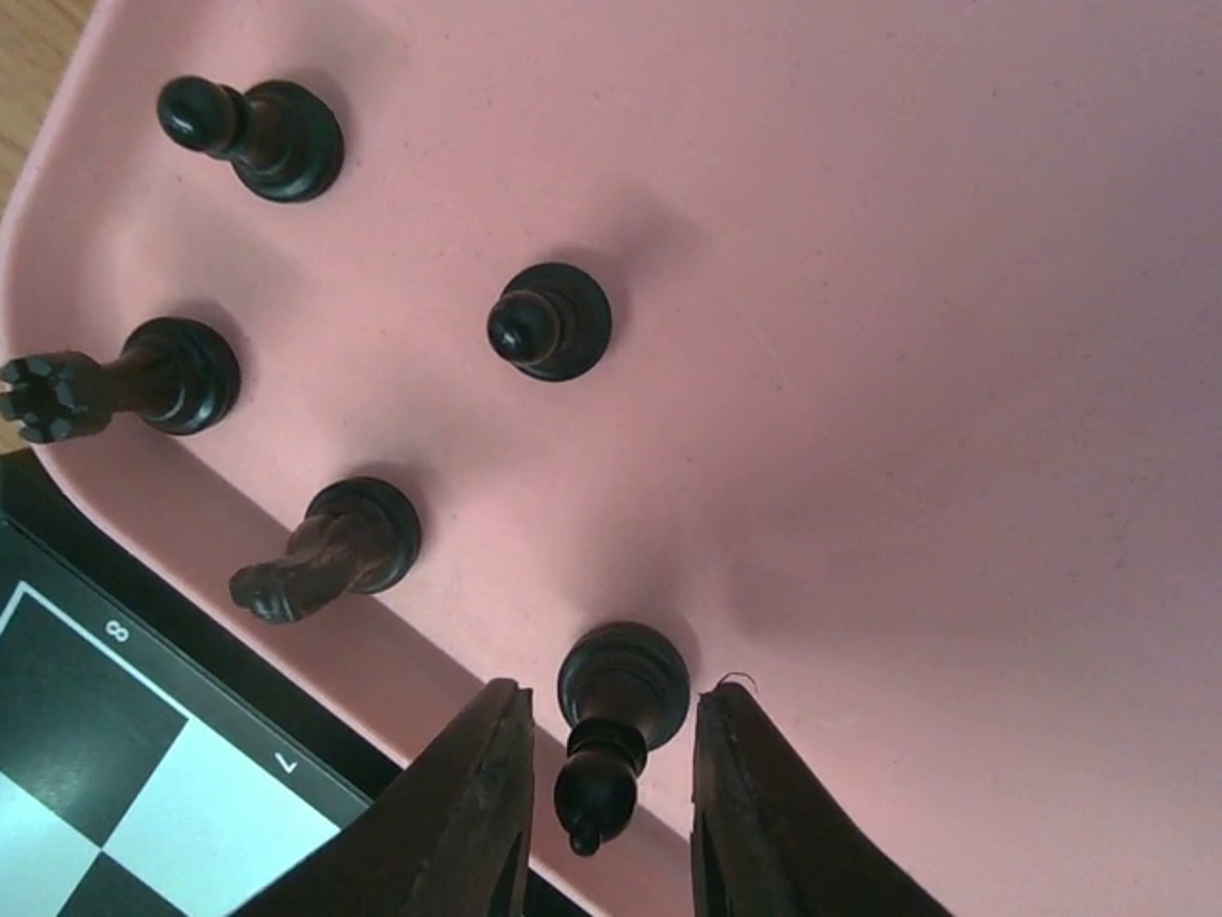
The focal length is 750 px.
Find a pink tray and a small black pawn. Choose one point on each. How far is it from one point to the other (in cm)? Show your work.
Pink tray: at (888, 447), depth ~ 10.0 cm
Small black pawn: at (277, 132), depth ~ 9.4 cm
Offset across the image ~ 8.9 cm
Depth offset = 10.0 - 9.4 = 0.6 cm
Distance = sqrt(offset across the image**2 + depth offset**2) = sqrt(8.9**2 + 0.6**2) = 8.9 cm
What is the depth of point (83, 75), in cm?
9.5
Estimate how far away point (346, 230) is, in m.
0.105
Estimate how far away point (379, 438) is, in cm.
11.1
